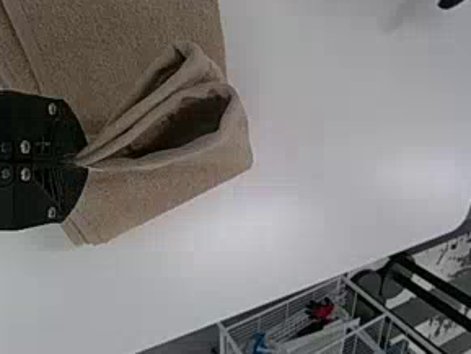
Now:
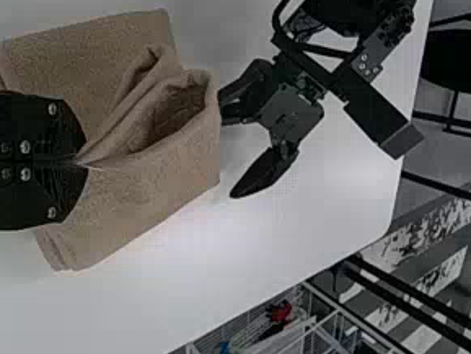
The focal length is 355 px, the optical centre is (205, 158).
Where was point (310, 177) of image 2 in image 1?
[380, 144]
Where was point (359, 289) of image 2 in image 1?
[408, 297]
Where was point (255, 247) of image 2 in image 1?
[310, 218]
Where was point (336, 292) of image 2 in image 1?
[383, 297]
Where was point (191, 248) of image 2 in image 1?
[240, 210]
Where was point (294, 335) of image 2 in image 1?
[334, 336]
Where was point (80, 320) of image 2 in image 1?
[114, 273]
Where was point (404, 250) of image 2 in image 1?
[463, 260]
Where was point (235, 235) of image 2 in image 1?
[290, 201]
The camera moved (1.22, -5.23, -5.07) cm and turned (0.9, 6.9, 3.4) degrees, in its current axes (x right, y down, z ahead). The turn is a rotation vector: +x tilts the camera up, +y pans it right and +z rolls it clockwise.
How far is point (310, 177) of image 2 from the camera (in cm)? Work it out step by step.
In image 1: (380, 144)
Lens distortion: small
With the camera's turn undone = (380, 144) rotated by (-0.9, -6.9, -3.4) degrees = (329, 142)
Parallax in y = 142 - 177 = -35 px
Pixels from centre = 142 - 158 = -16 px
Depth = (focal length * move down - pixels from centre * move ahead) / parallax = (355 * (-5.23) - (-16) * (-5.07)) / (-35) = (-1856.65 - 81.12) / (-35) = -1937.77 / (-35) = 55.4 cm
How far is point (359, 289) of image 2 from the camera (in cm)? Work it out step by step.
In image 1: (408, 297)
Lens distortion: small
With the camera's turn undone = (408, 297) rotated by (-0.9, -6.9, -3.4) degrees = (363, 285)
Parallax in x = 363 - 359 = 4 px, too small to triangulate
Depth by eye: about 259.6 cm
